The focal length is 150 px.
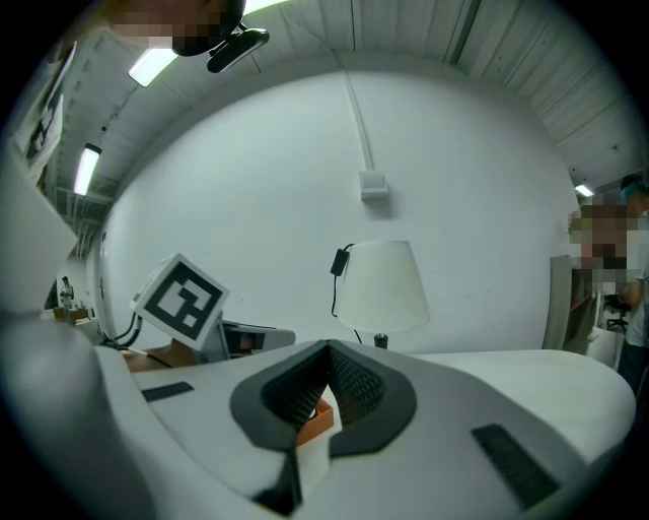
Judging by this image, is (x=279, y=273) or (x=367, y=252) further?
(x=279, y=273)

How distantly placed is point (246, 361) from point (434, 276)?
1.823 feet

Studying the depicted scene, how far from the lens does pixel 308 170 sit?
522 mm

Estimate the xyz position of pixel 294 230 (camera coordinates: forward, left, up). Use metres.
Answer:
(0.522, 0.108, 0.112)

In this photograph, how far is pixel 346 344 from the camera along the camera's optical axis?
0.10 meters

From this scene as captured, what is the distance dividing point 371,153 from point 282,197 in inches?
14.66

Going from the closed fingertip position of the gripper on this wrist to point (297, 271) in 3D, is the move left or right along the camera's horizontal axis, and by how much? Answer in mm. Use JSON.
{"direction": "left", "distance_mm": 88}

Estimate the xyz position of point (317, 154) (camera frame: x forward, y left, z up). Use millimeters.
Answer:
(519, 29, 412)

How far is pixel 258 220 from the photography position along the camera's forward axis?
0.55 meters

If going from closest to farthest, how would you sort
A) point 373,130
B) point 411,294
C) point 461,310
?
point 411,294 < point 461,310 < point 373,130

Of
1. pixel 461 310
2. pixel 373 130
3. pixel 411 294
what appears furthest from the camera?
pixel 373 130

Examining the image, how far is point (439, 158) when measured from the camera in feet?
1.48

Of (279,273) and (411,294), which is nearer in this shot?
(411,294)

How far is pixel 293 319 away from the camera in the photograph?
1.686 feet

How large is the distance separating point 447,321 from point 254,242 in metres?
0.76

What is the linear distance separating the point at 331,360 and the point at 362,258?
8.91 inches

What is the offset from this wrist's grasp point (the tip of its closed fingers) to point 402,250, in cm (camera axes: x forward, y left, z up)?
(17.3, -15.6, 7.6)

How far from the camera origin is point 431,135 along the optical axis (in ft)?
1.49

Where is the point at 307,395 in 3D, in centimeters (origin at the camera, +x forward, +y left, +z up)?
(7.9, 1.1, -8.5)

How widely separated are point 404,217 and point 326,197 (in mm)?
275

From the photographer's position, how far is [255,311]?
0.54 metres

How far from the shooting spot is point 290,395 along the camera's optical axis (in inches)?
2.61

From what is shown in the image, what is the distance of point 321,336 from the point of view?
0.50m

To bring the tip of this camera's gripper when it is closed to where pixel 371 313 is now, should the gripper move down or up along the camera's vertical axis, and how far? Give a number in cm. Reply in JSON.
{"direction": "down", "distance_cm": 4.0}

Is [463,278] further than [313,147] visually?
No

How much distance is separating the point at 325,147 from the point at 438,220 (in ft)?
1.64

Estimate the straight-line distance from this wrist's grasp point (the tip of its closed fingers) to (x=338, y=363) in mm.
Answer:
26
